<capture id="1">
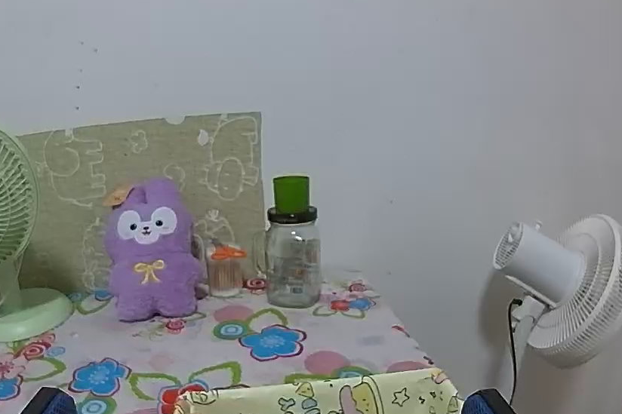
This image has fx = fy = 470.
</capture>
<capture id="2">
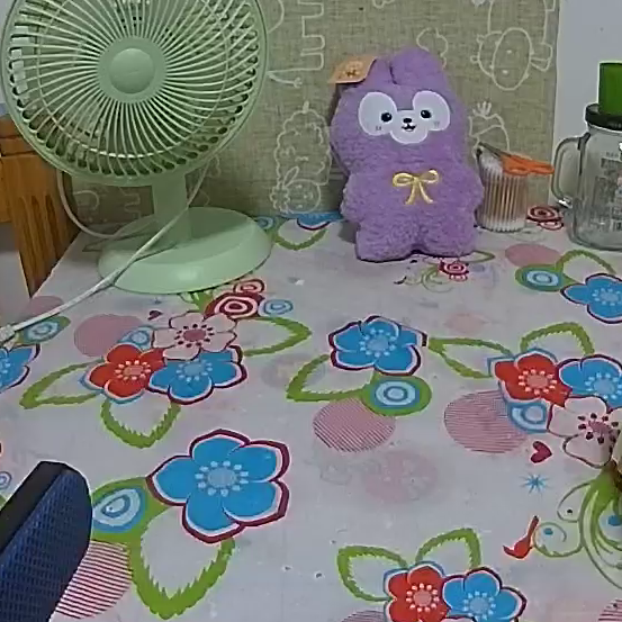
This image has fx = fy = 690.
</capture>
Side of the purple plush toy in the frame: right.
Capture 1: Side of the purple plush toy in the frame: left.
